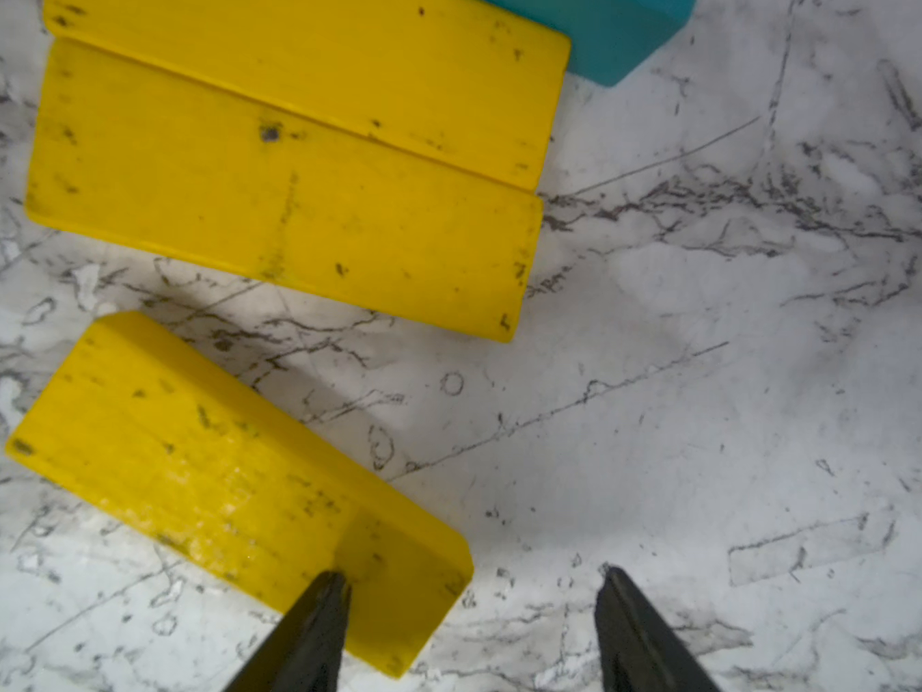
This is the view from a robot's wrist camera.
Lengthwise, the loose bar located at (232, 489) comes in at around 8.7 cm.
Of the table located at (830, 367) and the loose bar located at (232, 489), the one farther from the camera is the table.
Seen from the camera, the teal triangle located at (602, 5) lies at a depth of 8.2 cm.
